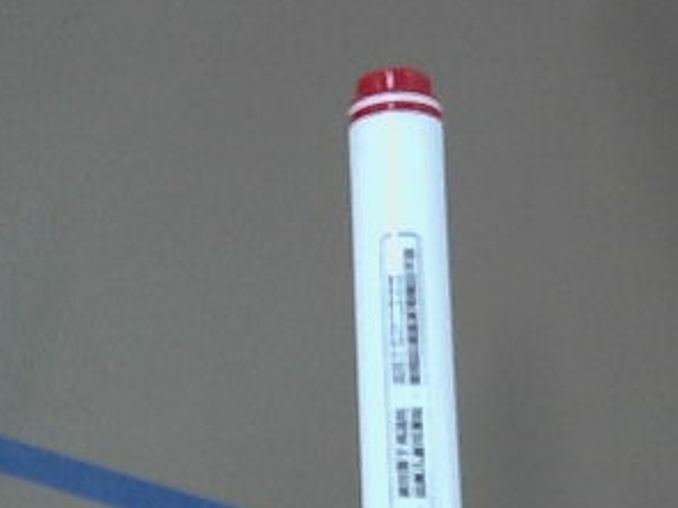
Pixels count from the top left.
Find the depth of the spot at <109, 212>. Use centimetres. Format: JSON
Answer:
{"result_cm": 29.5}
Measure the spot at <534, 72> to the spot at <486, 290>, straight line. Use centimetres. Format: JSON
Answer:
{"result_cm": 5.5}
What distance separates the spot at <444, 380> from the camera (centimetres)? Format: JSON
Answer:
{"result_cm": 14.6}
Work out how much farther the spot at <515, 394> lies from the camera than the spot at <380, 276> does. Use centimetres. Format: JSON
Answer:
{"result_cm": 12.9}
